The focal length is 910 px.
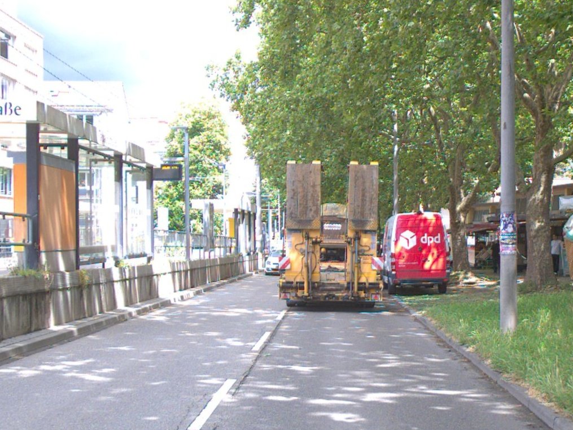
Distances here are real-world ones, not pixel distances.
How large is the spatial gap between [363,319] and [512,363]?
9.98m

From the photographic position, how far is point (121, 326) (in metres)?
17.5

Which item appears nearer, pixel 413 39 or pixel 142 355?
pixel 142 355

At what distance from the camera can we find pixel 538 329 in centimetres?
1339

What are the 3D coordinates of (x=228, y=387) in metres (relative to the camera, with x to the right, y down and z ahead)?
(-0.64, 1.82, 10.12)

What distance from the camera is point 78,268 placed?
1705cm

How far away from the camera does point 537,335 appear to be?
488 inches

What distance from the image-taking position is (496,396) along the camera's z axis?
376 inches

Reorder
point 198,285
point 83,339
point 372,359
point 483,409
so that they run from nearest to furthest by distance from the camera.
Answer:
point 483,409
point 372,359
point 83,339
point 198,285

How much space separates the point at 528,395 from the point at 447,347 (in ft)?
17.7

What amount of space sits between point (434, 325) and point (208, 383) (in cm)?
768

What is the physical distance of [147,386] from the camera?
33.3ft

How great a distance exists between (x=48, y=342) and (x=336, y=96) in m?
16.8

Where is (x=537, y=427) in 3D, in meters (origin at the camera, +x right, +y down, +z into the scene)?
(2.21, 1.78, 7.85)

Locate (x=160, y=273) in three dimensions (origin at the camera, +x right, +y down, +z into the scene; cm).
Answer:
(-337, 151, 2459)

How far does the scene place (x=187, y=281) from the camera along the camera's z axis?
2921 cm

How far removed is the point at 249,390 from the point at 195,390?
59cm

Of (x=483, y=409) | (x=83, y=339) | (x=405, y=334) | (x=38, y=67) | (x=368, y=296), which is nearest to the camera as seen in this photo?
(x=483, y=409)

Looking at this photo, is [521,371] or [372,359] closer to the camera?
[521,371]

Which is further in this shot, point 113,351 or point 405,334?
point 405,334

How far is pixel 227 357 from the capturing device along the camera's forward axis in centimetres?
1300

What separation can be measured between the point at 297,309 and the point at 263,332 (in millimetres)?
6475

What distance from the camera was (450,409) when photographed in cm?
881
